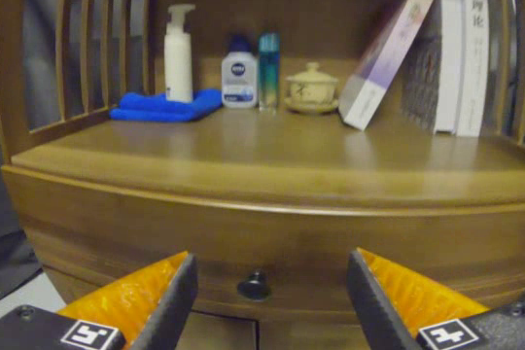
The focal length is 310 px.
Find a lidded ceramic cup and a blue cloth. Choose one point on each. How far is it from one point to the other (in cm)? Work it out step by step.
Lidded ceramic cup: pixel (312, 87), depth ≈ 45.3 cm
Blue cloth: pixel (163, 107), depth ≈ 42.4 cm
Gap across the image ≈ 21.5 cm
Depth gap = 45.3 − 42.4 = 2.9 cm
Distance = √(gap across the image² + depth gap²) = √(21.5² + 2.9²) = 21.7 cm
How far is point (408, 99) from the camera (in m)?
0.481
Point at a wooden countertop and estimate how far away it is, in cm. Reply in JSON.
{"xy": [289, 157], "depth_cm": 28.6}
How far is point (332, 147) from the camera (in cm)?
31.4
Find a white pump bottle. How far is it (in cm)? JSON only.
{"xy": [178, 54], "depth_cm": 47.6}
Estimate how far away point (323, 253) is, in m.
0.202
